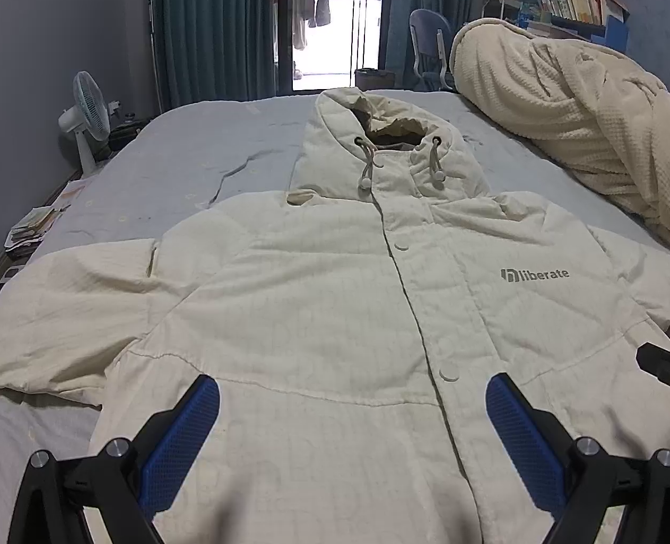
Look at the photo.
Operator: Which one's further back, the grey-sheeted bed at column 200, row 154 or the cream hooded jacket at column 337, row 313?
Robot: the grey-sheeted bed
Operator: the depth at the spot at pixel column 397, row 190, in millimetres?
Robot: 374 mm
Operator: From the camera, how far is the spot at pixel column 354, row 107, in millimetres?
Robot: 464 mm
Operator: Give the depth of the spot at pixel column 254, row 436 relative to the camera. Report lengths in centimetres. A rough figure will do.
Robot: 16 cm
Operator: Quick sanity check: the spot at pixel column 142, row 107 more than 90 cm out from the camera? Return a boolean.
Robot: true
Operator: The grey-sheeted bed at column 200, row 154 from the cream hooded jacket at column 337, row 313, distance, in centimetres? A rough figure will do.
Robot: 50 cm
